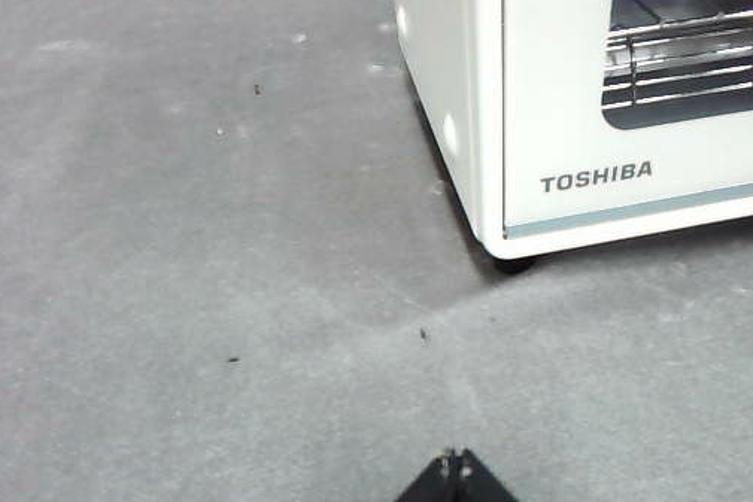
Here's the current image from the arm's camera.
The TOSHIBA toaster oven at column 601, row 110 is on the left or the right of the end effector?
Should be right.
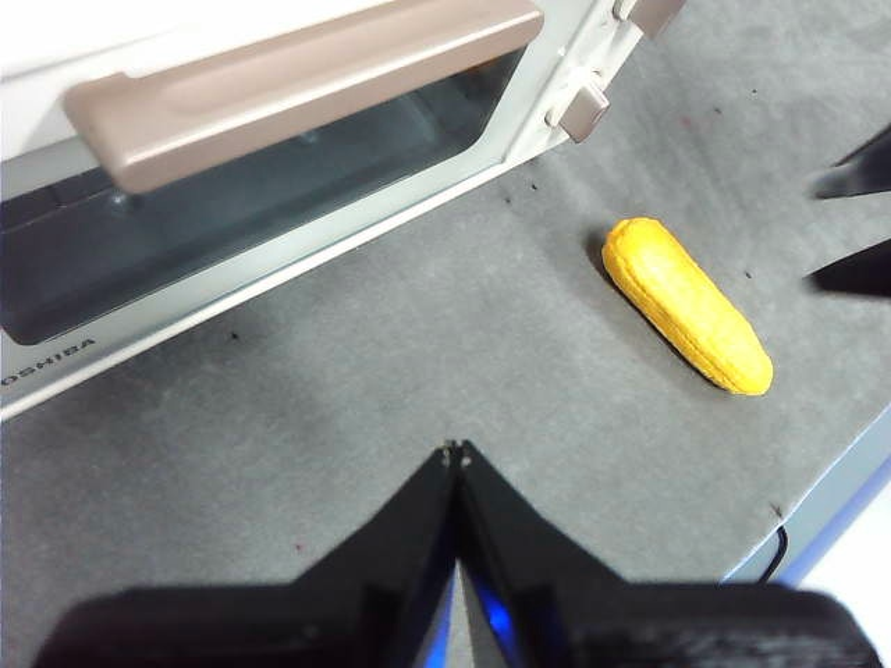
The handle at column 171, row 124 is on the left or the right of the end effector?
Should be left.
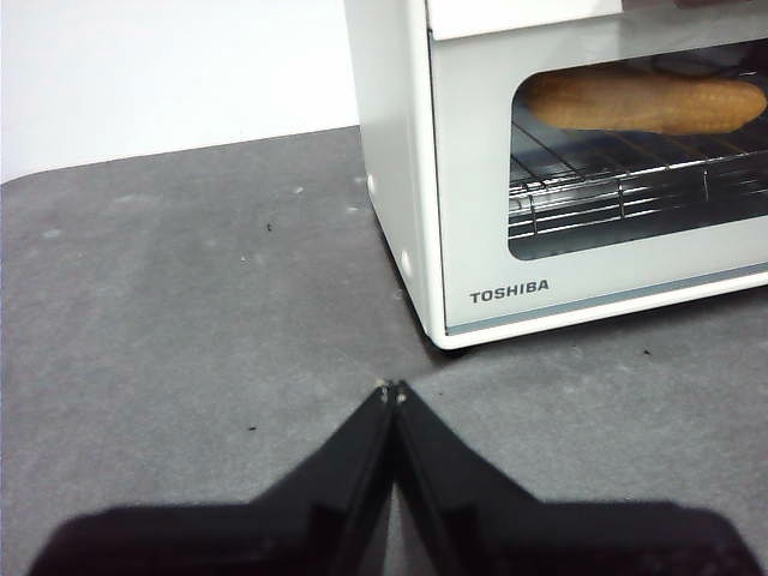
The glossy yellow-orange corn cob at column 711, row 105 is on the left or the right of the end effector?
Should be right.
